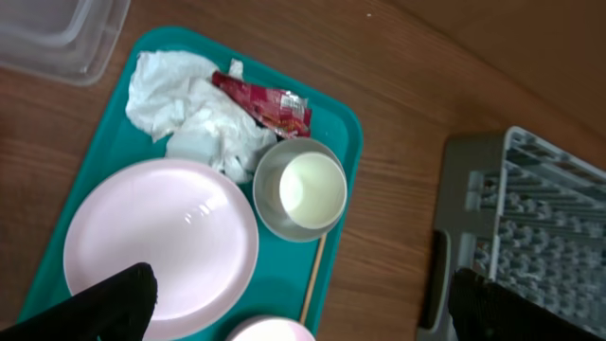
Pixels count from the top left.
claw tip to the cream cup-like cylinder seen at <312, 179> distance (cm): 23.7
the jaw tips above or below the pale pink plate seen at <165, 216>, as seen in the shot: below
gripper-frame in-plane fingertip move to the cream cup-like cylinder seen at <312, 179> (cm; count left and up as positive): (-1.0, -8.1)
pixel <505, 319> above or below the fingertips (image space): below
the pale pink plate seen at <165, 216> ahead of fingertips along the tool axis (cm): 20.7
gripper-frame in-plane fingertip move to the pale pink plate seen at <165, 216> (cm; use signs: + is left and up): (15.0, -11.9)
